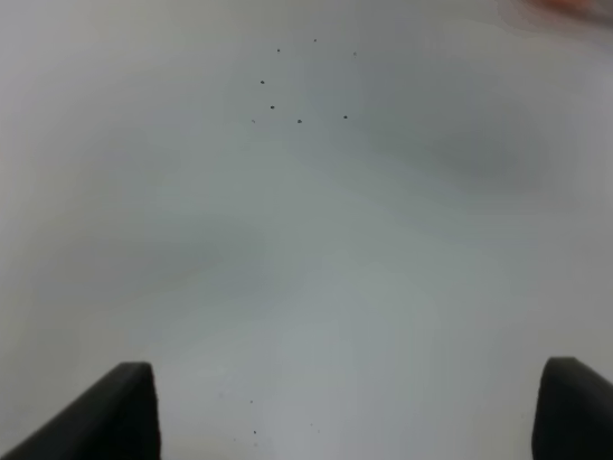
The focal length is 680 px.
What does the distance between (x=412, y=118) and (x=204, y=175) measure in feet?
0.405

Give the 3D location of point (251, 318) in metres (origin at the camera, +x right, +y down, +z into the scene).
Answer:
(-0.028, 0.045, 0.343)

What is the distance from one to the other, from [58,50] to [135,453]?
0.353 meters

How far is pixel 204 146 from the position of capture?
1.267 feet

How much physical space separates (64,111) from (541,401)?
344mm

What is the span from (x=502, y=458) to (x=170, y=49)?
0.954 feet

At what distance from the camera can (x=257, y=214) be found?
1.213 ft

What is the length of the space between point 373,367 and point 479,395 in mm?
52

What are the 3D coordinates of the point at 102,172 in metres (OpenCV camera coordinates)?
(-0.112, -0.031, 0.380)

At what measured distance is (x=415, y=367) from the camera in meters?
0.329

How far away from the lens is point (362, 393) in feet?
1.058

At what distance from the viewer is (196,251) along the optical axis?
36.1 cm

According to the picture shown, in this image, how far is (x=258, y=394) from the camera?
1.060 ft

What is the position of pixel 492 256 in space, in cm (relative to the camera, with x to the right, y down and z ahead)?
(9.9, 1.4, 35.8)

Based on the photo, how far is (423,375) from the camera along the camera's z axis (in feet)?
1.071

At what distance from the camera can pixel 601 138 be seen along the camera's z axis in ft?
1.269

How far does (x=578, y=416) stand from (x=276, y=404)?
23.2 cm

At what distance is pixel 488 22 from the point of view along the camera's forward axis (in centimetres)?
41.6
